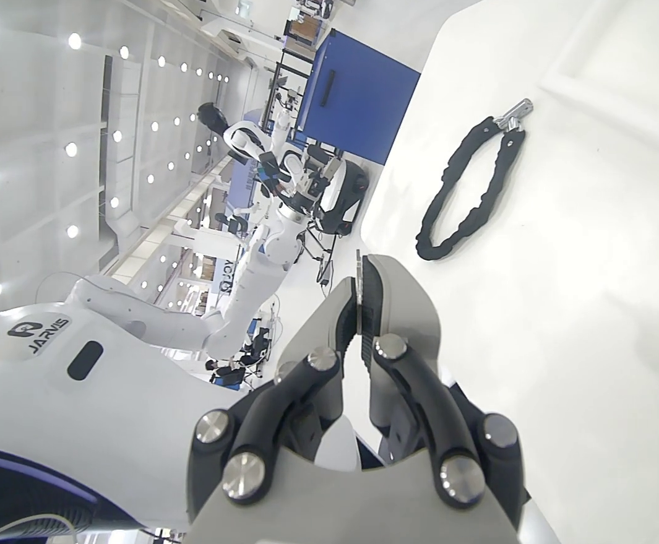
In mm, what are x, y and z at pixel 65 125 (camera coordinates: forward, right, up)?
(3690, -3370, 1870)

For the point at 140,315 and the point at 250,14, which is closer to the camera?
the point at 140,315

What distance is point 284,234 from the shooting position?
669 millimetres

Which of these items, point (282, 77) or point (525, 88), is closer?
point (525, 88)

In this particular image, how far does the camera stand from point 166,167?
20.466 ft

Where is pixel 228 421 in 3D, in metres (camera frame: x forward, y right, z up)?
(0.073, -0.025, -0.037)

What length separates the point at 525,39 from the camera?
1.373 ft

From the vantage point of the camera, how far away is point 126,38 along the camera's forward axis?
168.20 inches

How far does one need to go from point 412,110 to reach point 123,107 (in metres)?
5.598

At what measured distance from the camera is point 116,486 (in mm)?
349

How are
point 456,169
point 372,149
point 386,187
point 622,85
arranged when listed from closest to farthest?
point 622,85 < point 456,169 < point 386,187 < point 372,149

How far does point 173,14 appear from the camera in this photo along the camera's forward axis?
5191mm

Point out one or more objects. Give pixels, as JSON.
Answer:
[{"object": "key", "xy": [358, 269]}]

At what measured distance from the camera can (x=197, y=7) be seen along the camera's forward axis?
5895 mm

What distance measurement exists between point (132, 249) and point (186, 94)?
344.8 centimetres

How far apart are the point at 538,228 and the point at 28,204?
4993 millimetres

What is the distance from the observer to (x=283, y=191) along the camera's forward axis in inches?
25.73

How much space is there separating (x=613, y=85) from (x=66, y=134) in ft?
17.416
